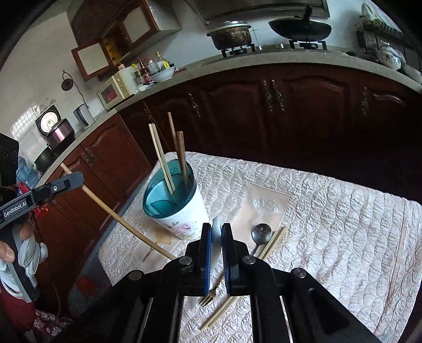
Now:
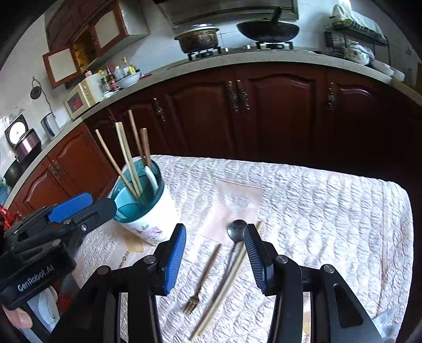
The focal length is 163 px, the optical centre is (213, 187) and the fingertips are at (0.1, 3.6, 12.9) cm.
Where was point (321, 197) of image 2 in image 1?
[344, 210]
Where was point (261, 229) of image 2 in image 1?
[282, 235]
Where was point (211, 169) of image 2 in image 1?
[242, 171]
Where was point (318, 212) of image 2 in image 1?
[338, 225]
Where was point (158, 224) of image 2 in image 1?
[188, 222]
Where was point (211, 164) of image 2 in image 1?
[243, 166]
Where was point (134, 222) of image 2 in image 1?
[166, 219]
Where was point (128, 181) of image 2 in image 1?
[161, 179]
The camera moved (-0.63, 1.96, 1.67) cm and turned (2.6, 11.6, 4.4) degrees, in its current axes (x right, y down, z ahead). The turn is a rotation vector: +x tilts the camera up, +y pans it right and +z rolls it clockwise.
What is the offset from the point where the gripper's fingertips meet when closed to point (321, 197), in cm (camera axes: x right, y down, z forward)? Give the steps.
Same point in image 1: (344, 210)
Lens distortion: too large to triangulate
Estimated depth: about 26.6 cm
Right of the camera: about 21.1 cm
Down from the camera: about 1.9 cm
Offset = (right, down, depth) - fingertips = (21.1, 1.9, 26.6) - (0.1, 3.6, 12.9) = (21.0, -1.7, 13.7) cm
Is that point where the fingertips would close? no
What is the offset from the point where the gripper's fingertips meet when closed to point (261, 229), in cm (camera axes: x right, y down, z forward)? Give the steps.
Same point in image 1: (282, 235)
Lens distortion: too large to triangulate
Estimated depth: about 29.0 cm
Right of the camera: about 9.0 cm
Down from the camera: about 8.0 cm
Offset = (right, down, depth) - fingertips = (9.0, 8.0, 29.0) - (0.1, 3.6, 12.9) = (8.9, 4.4, 16.1) cm
Is that point where the fingertips would close? no
